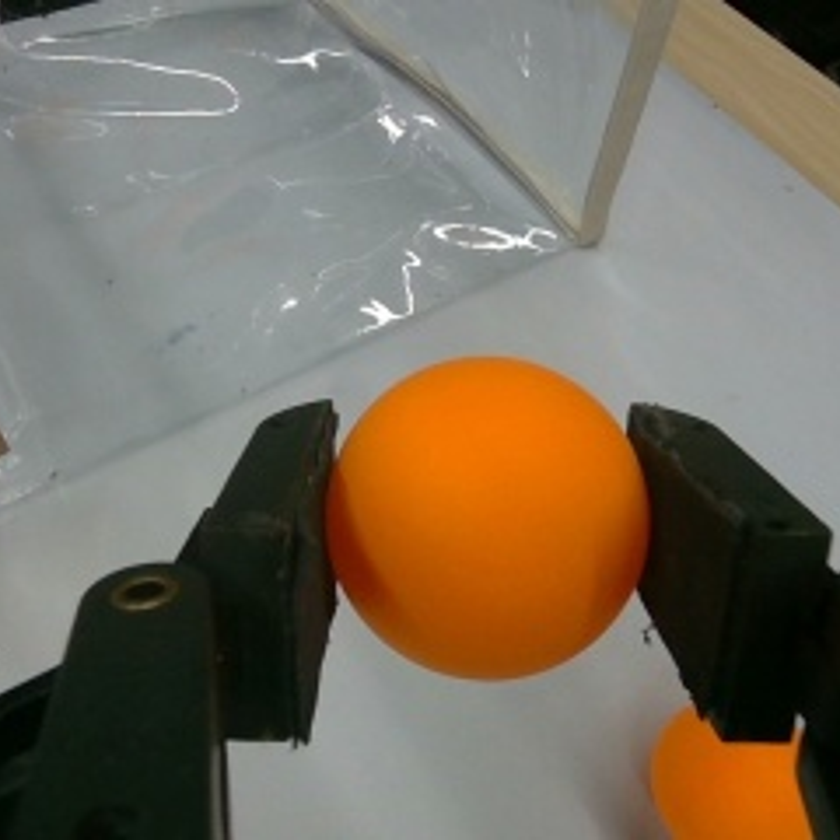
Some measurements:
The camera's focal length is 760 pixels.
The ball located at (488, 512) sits 6.8 centimeters from the camera.
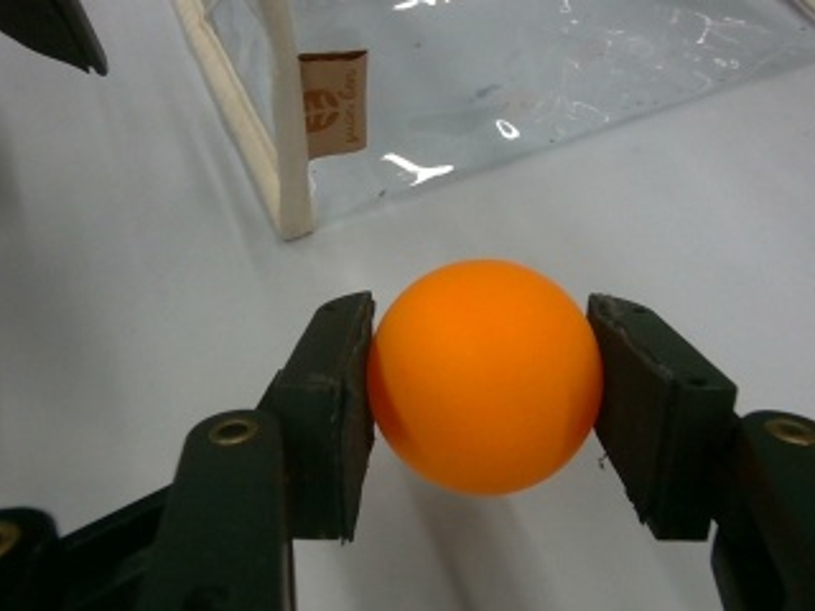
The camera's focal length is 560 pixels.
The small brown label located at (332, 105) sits 14.0 centimeters from the camera.
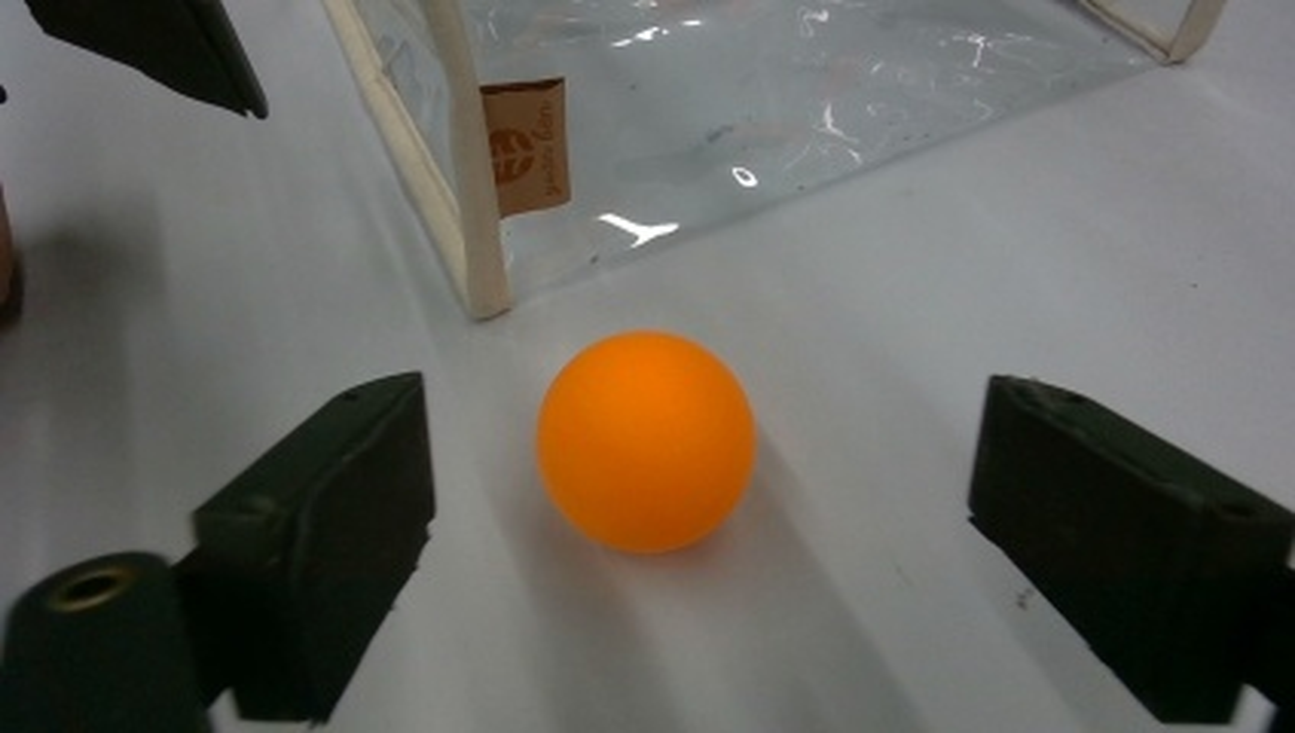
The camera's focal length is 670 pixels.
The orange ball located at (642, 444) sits 10.6 centimeters from the camera.
